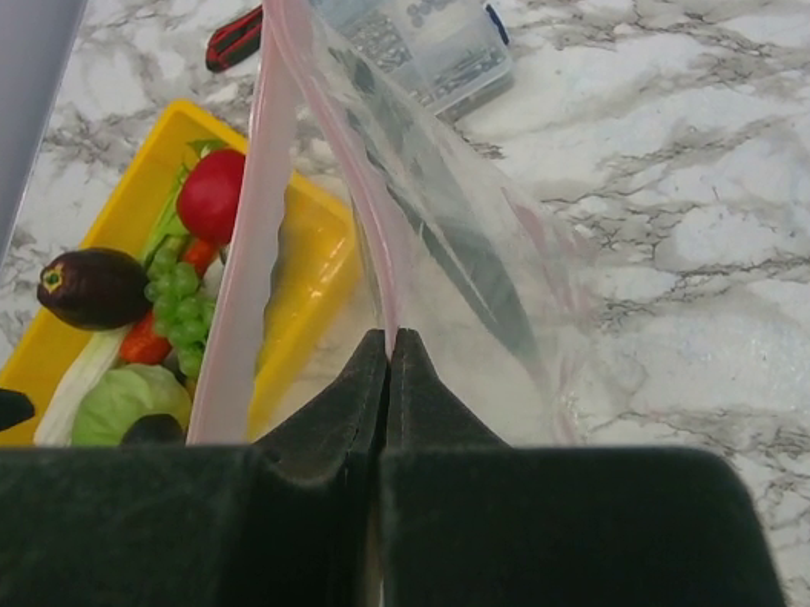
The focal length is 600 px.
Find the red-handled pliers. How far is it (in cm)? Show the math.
Position in the image: (237, 39)
Endpoints: (227, 23), (245, 57)
Size in the image = sqrt((245 - 227)^2 + (57 - 23)^2) = 38 px
Actual size: about 3.9 cm
Distance from the camera = focal length * actual size / size in the image = 600 * 3.9 / 38 = 61.6 cm
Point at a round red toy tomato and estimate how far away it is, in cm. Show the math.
Position in the image: (212, 187)
Endpoints: (201, 238), (217, 150)
Size in the image = sqrt((217 - 201)^2 + (238 - 150)^2) = 89 px
Actual size: about 7.5 cm
Distance from the camera = focal length * actual size / size in the image = 600 * 7.5 / 89 = 50.6 cm
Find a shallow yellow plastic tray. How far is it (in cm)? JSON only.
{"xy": [45, 360], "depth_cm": 56.2}
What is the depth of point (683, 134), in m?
0.446
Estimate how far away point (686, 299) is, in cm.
42.3
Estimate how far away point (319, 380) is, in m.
0.509
